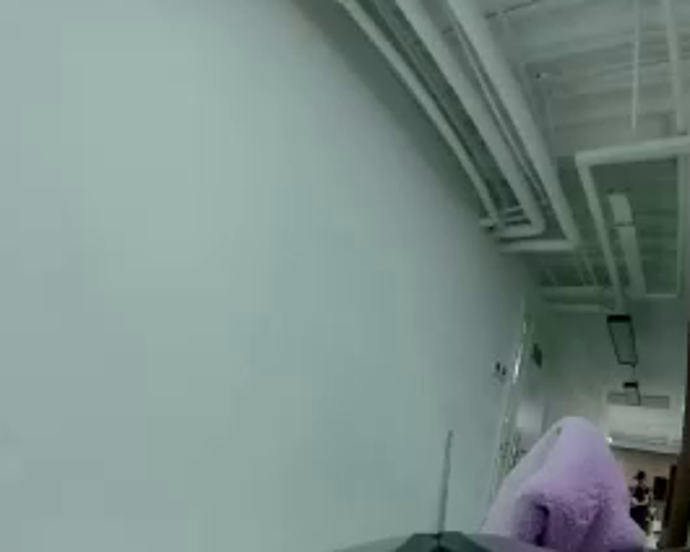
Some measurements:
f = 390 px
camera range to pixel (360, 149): 58.0 in
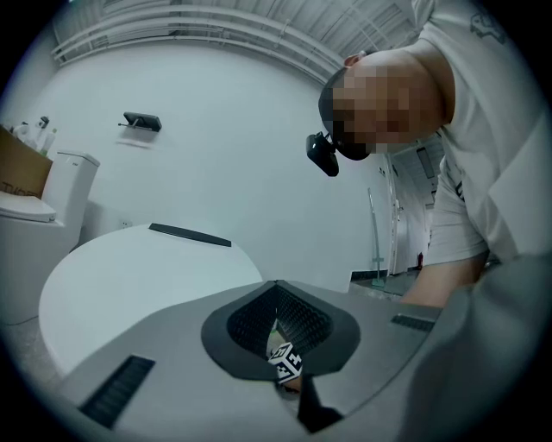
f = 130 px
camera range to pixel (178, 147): 23.1 in
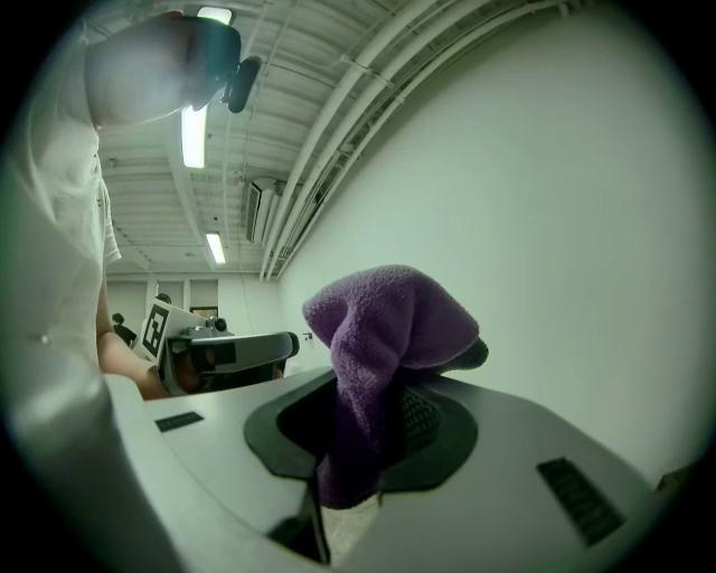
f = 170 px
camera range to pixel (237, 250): 109.3 in
